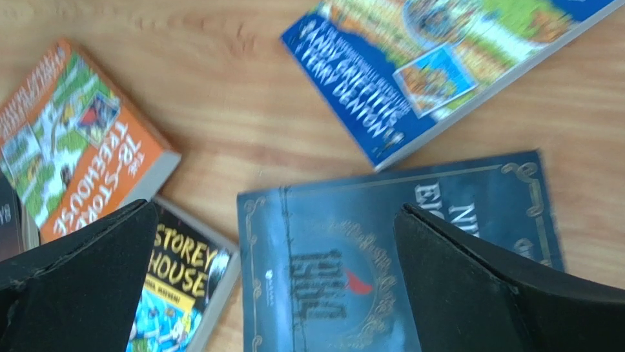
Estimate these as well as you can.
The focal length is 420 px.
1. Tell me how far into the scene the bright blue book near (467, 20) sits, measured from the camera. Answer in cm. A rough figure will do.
28 cm
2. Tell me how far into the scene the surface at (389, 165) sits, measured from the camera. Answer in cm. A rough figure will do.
28 cm
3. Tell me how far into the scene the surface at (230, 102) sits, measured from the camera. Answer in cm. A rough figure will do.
35 cm
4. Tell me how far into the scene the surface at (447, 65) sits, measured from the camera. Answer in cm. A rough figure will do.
28 cm
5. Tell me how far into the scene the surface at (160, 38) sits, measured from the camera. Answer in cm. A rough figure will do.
38 cm
